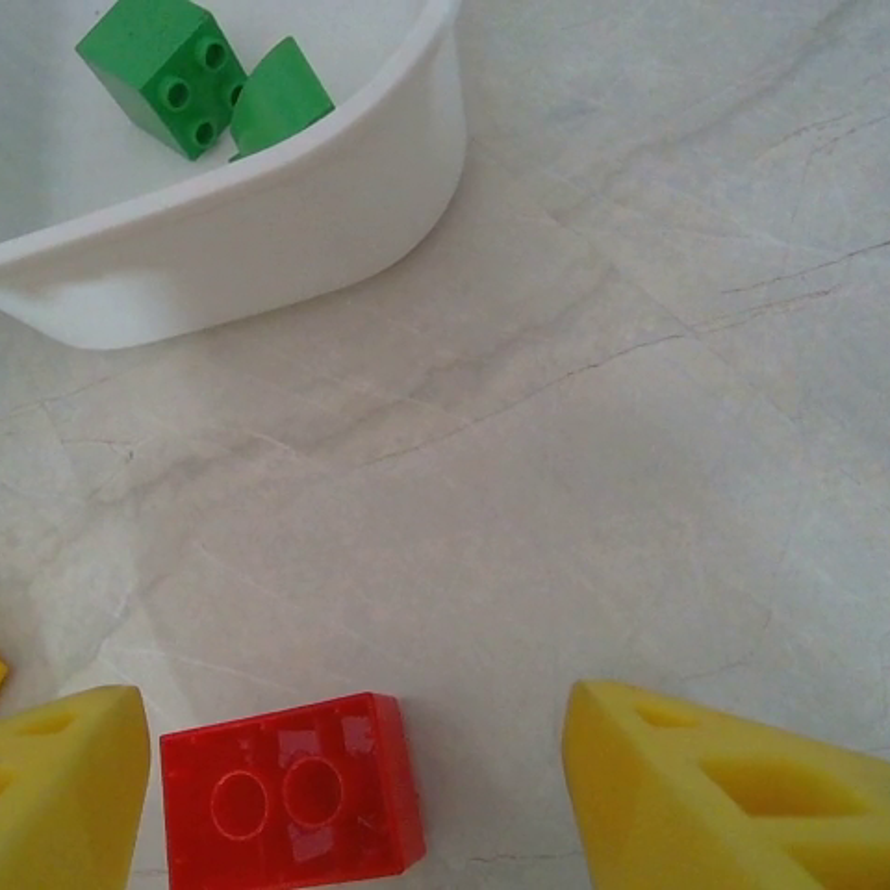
Which horizontal direction does the small green brick at (162, 56) take toward the white bin at (2, 184) in this image, right or left?
A: left
B: right
A

Quick check: if the gripper pushes 8 centimeters straight ahead, do the fingertips stop short of the small green brick at (162, 56)?
A: No
B: Yes
B

